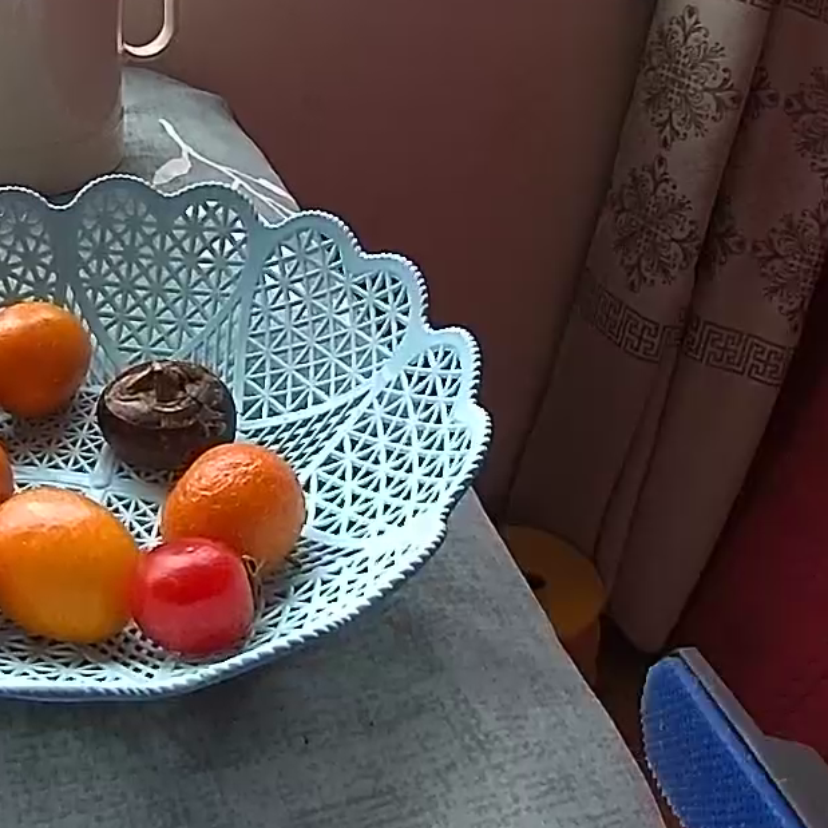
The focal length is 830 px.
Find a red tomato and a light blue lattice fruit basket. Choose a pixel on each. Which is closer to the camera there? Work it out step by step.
Red tomato: pixel (193, 594), depth ≈ 18.2 cm
Light blue lattice fruit basket: pixel (319, 335), depth ≈ 28.1 cm
Depths: 18.2 < 28.1
Answer: red tomato
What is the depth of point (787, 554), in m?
0.860
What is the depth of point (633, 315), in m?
0.841
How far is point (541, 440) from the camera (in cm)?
102.3
